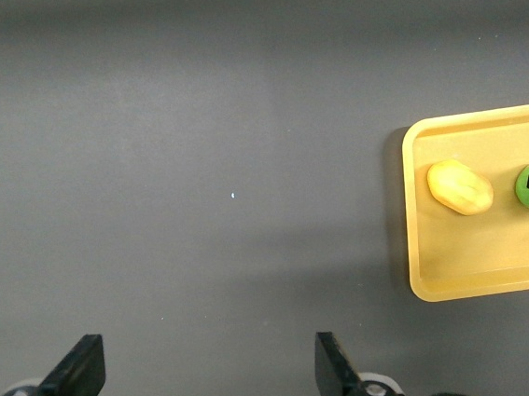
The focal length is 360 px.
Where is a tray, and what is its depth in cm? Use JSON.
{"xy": [464, 257], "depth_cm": 53.8}
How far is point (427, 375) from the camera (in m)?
0.573
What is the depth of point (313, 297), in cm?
55.1
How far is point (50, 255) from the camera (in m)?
0.539
